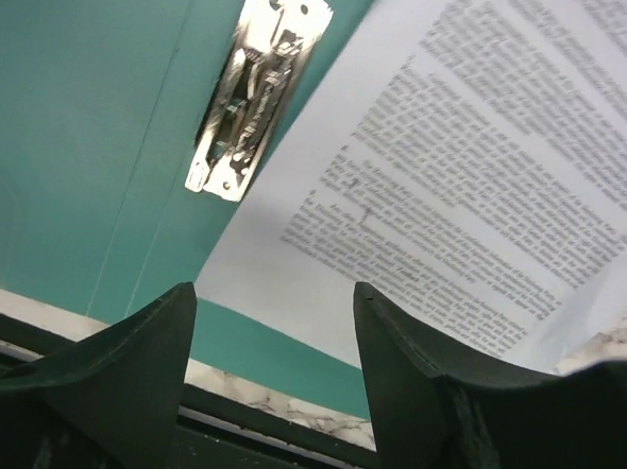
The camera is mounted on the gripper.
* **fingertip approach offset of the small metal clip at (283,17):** 4.4 inches
